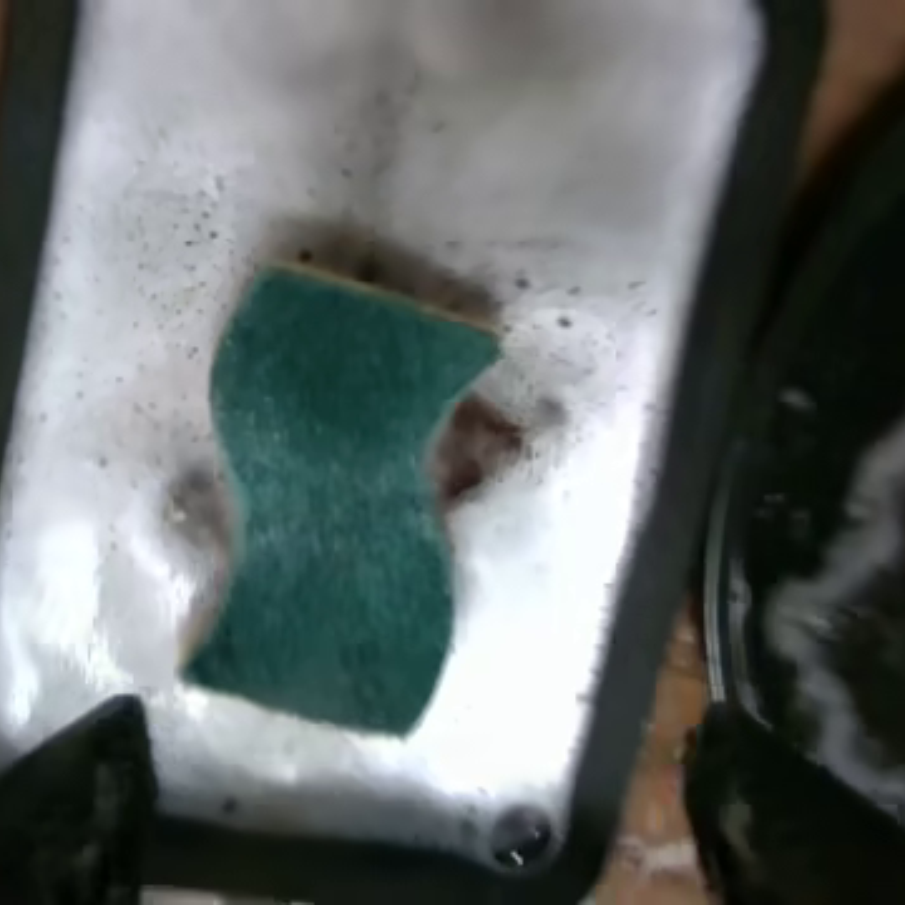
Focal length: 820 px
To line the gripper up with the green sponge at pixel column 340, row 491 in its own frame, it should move 2.0 centimeters to the left and 3.0 centimeters down.
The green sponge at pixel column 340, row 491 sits 12.2 centimeters from the gripper's fingertips.
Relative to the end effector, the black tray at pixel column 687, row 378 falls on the right.
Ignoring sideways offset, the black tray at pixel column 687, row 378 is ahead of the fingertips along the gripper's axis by 15.2 centimeters.
